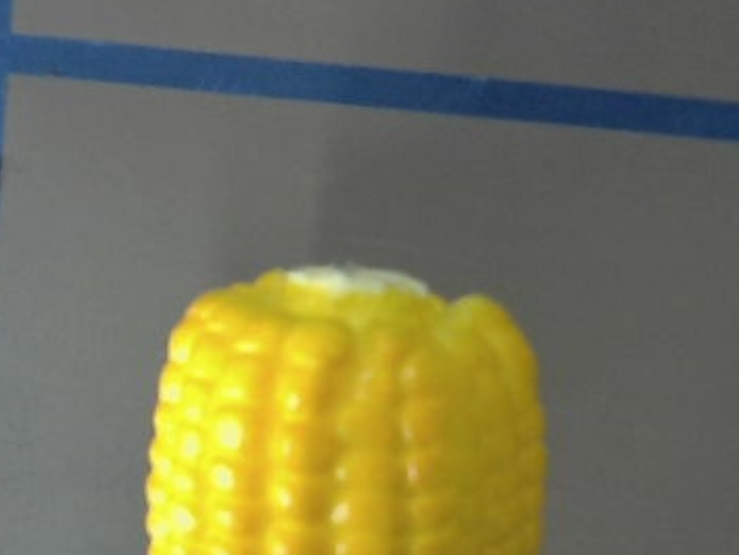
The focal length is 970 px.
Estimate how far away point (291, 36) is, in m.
0.240
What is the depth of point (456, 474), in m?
0.110
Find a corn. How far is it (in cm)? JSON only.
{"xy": [347, 478], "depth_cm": 10.9}
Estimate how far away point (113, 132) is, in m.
0.243
